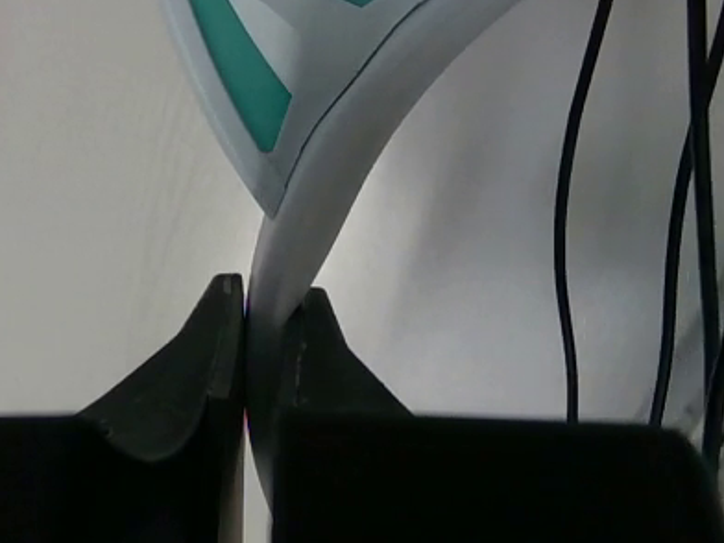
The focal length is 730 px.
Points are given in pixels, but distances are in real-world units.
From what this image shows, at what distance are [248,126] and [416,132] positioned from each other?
174mm

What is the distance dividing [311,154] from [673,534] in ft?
0.289

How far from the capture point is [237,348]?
10.4 cm

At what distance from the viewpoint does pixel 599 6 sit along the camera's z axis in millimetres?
258

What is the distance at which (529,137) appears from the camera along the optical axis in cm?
27.6

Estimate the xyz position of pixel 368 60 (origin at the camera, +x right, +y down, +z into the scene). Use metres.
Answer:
(0.001, -0.033, 0.110)

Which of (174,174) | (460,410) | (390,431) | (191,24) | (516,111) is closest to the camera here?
(390,431)

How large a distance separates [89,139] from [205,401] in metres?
0.240

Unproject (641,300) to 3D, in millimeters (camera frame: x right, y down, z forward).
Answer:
(109, 11, 295)

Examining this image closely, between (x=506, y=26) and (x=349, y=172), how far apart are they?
0.174 metres

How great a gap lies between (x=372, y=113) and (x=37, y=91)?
22.9 centimetres

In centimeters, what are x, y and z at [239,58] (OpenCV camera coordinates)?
(-1.9, -3.3, 10.9)

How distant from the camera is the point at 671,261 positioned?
11.34 inches

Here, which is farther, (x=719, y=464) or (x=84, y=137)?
(x=719, y=464)

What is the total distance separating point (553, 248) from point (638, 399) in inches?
2.94

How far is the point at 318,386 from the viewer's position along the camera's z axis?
9.0 cm

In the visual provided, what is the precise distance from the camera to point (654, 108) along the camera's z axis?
269 mm

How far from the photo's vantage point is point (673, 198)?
0.280 meters

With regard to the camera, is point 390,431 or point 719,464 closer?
point 390,431

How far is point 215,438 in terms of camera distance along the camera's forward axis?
0.242 feet

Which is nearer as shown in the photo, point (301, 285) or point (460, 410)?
point (301, 285)

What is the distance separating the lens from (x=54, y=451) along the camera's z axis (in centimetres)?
3.7

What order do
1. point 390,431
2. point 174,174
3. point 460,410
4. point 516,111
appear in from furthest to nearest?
point 460,410
point 174,174
point 516,111
point 390,431
